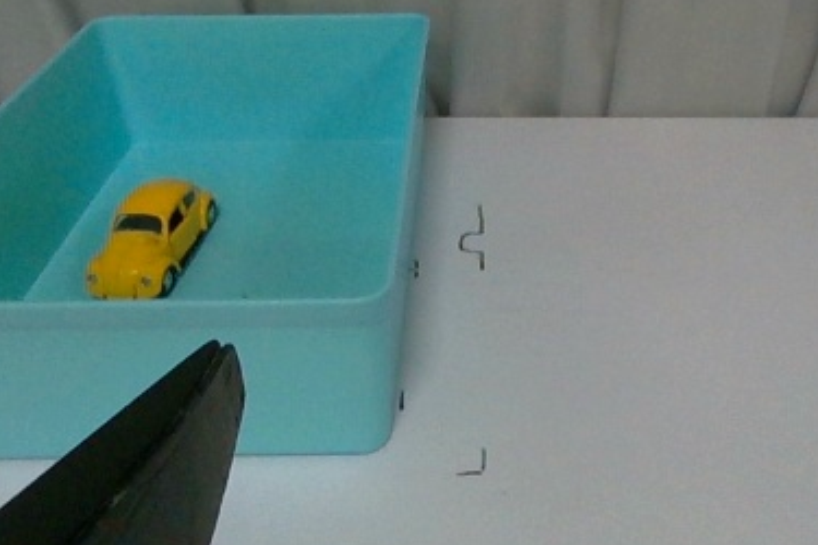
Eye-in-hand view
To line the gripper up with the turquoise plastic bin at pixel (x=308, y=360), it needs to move 8.9 cm left.
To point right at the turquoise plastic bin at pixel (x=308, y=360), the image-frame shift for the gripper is down.
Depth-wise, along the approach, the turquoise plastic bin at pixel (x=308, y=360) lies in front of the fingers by 20.2 cm.
